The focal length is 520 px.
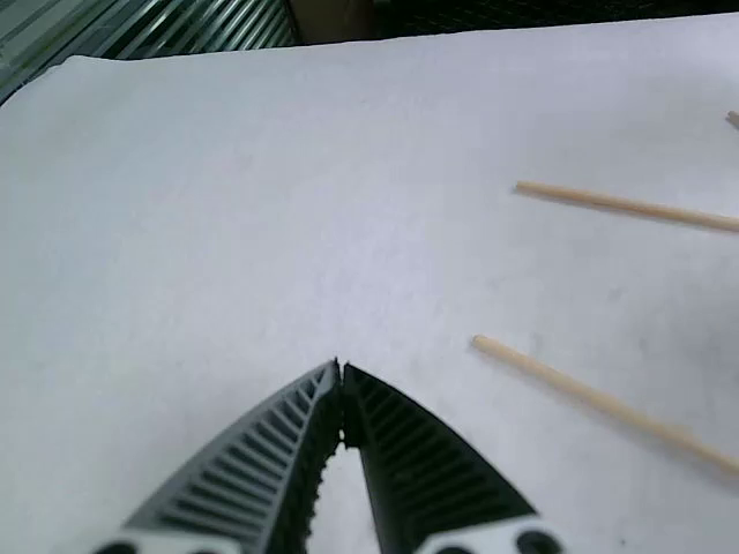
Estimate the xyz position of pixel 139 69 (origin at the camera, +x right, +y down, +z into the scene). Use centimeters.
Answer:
(-22.1, -20.0, 50.2)

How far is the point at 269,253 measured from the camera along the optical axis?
30.7 centimetres

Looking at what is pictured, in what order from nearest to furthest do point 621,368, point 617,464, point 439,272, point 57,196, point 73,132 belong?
1. point 617,464
2. point 621,368
3. point 439,272
4. point 57,196
5. point 73,132

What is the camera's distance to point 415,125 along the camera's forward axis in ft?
1.178

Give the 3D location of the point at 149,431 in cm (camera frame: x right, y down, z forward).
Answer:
(-10.4, 7.2, 24.7)

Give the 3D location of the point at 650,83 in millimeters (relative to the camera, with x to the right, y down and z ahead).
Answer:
(181, -125, 337)

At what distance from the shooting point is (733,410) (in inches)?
7.95

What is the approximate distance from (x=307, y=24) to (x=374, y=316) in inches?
37.33

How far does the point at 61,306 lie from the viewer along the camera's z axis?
0.314 meters

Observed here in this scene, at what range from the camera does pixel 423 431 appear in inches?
4.12

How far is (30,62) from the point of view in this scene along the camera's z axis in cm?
55.0

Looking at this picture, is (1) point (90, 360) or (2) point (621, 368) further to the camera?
(1) point (90, 360)

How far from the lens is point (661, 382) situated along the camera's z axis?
0.215 metres

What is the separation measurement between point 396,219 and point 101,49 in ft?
1.763

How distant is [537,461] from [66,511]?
20.3cm

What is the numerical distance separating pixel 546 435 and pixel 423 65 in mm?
303

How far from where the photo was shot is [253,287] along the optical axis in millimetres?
292

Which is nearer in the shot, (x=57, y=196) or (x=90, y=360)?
(x=90, y=360)

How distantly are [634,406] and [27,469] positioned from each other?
0.274 m

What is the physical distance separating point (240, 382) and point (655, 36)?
36.4 centimetres

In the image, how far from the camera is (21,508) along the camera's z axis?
235mm

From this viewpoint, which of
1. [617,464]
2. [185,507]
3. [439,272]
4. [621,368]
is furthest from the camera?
[439,272]

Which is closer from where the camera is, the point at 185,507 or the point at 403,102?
the point at 185,507
